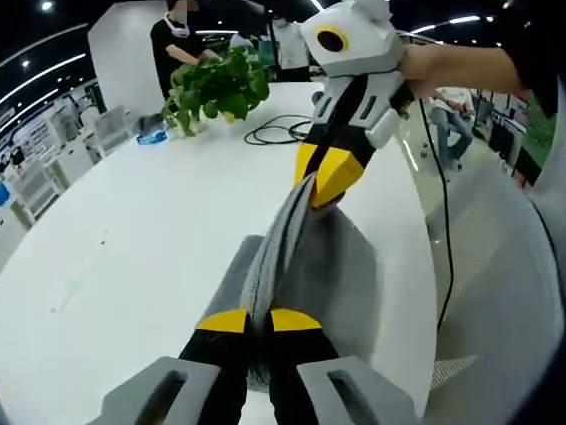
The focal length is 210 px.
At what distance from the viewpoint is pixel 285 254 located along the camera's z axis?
12.3cm

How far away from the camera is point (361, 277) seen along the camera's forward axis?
0.848ft

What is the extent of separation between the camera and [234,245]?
31.5 cm

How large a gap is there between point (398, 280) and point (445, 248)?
0.388ft

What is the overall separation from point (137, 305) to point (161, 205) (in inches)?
9.20

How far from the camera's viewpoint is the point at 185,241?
0.32 metres

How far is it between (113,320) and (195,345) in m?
0.28

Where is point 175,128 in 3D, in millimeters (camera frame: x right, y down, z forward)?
(-377, -301, 643)

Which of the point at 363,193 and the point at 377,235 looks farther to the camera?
the point at 363,193

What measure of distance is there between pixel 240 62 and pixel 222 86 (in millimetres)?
95

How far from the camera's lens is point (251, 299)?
0.353 ft

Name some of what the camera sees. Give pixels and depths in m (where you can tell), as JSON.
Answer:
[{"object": "white table", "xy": [143, 258], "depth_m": 0.297}, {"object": "person", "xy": [172, 39]}, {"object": "grey towel", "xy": [277, 254], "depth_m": 0.120}, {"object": "black cable", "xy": [279, 128]}, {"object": "green leafy plant", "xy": [216, 84], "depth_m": 0.514}]

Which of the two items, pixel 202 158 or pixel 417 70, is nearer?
pixel 417 70

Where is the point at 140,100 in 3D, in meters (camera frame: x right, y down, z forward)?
(-1.999, -1.616, 2.209)

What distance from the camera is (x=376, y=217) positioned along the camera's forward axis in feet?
1.12

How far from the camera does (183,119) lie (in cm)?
56.0

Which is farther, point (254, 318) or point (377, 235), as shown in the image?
point (377, 235)

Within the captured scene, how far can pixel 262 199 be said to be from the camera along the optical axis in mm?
395
